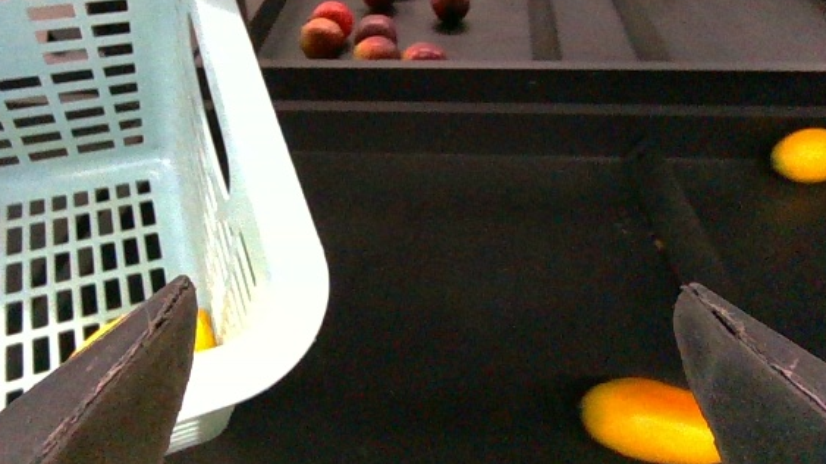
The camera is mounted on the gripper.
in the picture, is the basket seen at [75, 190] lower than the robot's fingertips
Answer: no
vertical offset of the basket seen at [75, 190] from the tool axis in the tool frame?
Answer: down: 0.141 meters
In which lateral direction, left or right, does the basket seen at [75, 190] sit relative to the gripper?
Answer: left
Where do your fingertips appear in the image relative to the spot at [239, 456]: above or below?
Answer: above
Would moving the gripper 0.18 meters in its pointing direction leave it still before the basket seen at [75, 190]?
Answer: yes
